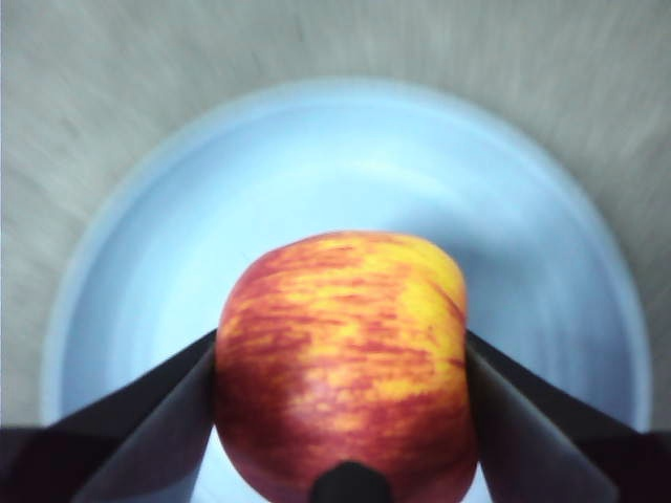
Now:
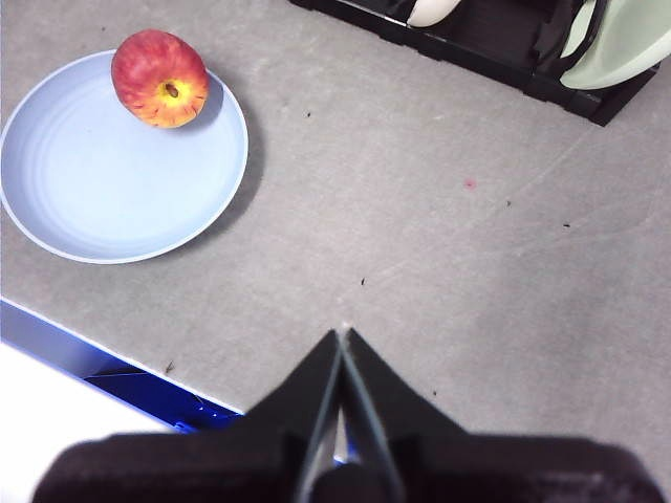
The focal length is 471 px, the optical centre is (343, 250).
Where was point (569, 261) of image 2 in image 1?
out of view
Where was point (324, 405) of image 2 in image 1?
on the gripper
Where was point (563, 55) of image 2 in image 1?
out of view
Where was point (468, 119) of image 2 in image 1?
out of view
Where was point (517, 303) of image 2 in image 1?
out of view
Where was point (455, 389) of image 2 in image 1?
out of view
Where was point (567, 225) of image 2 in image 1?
out of view
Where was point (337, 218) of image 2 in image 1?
out of view
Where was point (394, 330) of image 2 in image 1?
out of view
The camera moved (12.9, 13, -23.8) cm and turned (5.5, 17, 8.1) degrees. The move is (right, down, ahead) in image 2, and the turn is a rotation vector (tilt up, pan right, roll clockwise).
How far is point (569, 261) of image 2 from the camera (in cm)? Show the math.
Match in image 1: out of view, so can't triangulate
Depth ≈ 40.7 cm
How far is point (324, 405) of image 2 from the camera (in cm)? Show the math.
Match in image 1: it moves with the camera, so can't triangulate
Depth ≈ 9.0 cm
